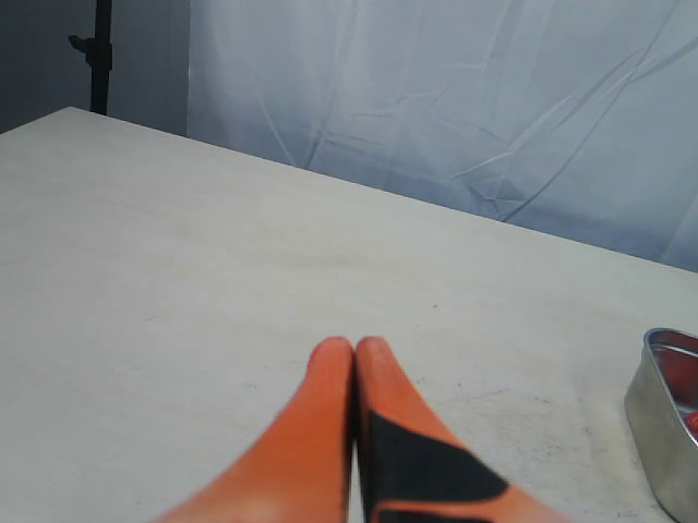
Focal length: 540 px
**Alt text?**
Orange gripper fingers reach over a pale tabletop, with a metal container at the right edge.

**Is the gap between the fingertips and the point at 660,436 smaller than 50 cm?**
Yes

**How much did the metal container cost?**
Can't tell from the photo.

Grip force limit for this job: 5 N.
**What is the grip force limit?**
The grip force limit is 5 N.

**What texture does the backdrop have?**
The pale sheet behind the table is creased and wrinkled.

